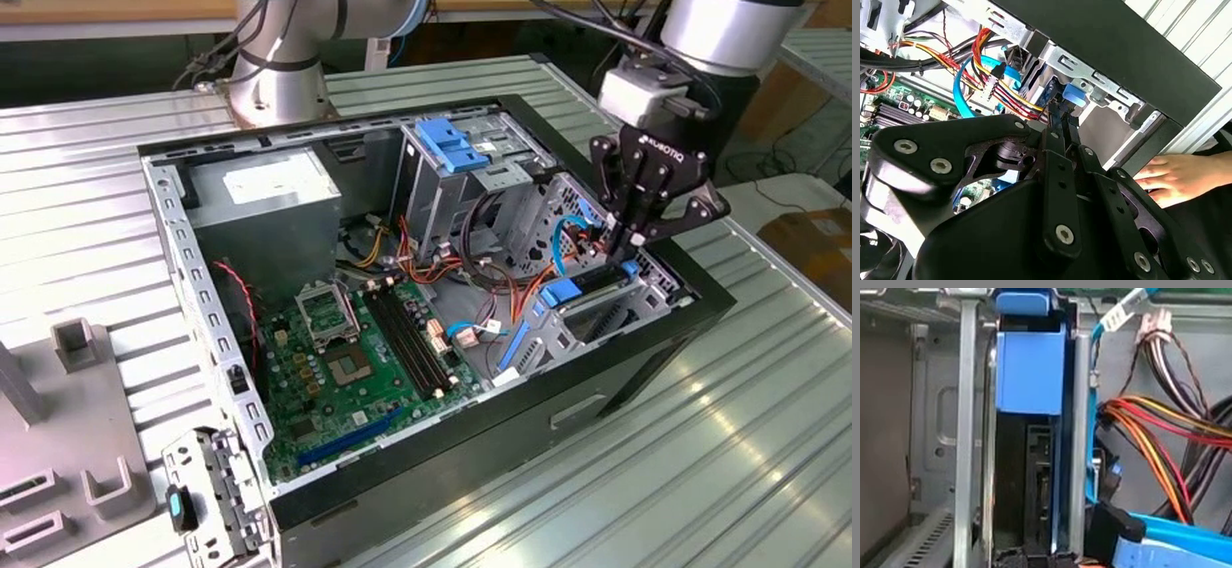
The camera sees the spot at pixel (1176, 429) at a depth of 27 centimetres.
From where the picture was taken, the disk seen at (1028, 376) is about 18 centimetres away.
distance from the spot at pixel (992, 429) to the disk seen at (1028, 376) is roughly 2 centimetres
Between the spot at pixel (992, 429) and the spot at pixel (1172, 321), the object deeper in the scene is the spot at pixel (1172, 321).
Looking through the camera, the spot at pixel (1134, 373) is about 32 centimetres away.
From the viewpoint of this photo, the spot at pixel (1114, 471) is 32 centimetres away.
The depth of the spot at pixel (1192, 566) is 16 centimetres.
